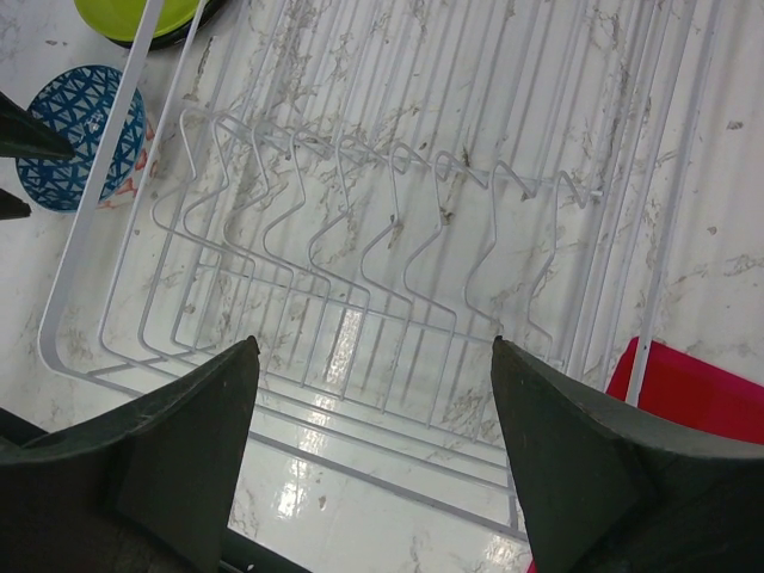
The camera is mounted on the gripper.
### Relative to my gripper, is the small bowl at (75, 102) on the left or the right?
Left.

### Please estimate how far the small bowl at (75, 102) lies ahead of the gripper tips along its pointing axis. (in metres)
Around 0.263 metres.

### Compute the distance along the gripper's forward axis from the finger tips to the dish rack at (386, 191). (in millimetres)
Around 201 millimetres.

